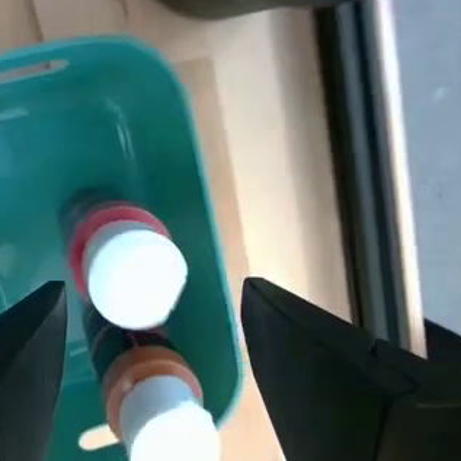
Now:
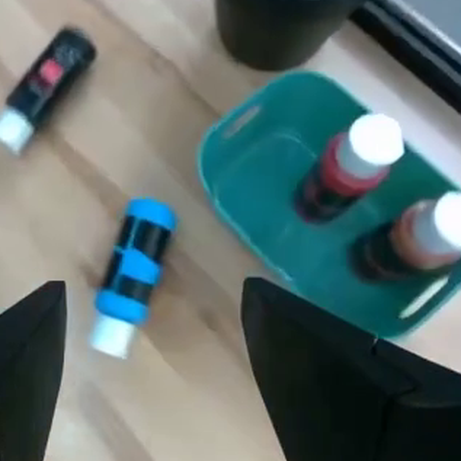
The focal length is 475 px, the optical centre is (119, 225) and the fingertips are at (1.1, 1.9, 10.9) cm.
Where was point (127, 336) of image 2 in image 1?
out of view
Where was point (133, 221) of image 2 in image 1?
out of view
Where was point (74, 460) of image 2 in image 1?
out of view
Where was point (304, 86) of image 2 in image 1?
[142, 72]
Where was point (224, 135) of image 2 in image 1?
out of view
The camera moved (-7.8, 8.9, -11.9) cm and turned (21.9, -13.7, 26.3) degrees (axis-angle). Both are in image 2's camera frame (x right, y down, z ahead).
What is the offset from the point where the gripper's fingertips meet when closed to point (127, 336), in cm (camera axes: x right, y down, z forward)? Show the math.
Match in image 1: out of view, so can't triangulate
Depth by eye ≈ 29.3 cm
Right of the camera = (x − centre x) × depth / focal length = (127 − 119) × 29.3 / 475 = 0.5 cm
Down from the camera = (y − centre y) × depth / focal length = (336 − 225) × 29.3 / 475 = 6.8 cm
From the fingertips = (right, down, depth) − fingertips = (0.5, 6.8, 29.3) − (1.1, 1.9, 10.9) = (-0.6, 4.9, 18.4) cm
Is that point where the fingertips would close? no
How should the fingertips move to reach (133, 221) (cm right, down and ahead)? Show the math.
Match in image 1: out of view, so can't triangulate
Depth by eye ≈ 30.4 cm
Right of the camera = (x − centre x) × depth / focal length = (133 − 119) × 30.4 / 475 = 0.9 cm
Down from the camera = (y − centre y) × depth / focal length = (221 − 225) × 30.4 / 475 = -0.3 cm
From the fingertips = (right, down, depth) − fingertips = (0.9, -0.3, 30.4) − (1.1, 1.9, 10.9) = (-0.2, -2.2, 19.5) cm
Is that point where the fingertips would close? no
